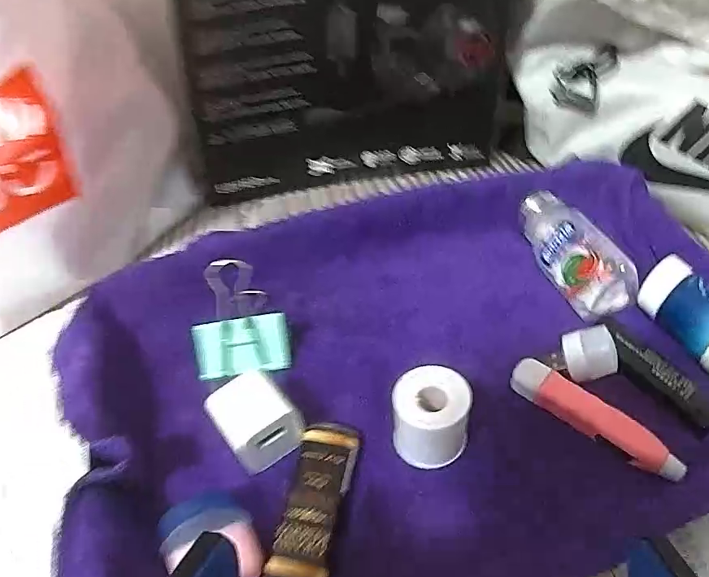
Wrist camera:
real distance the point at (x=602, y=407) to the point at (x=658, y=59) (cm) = 26.0
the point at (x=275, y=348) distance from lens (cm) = 23.0
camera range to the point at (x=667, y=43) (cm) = 27.4
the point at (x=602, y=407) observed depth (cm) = 18.9
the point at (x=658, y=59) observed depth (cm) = 28.0
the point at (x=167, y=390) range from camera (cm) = 22.8
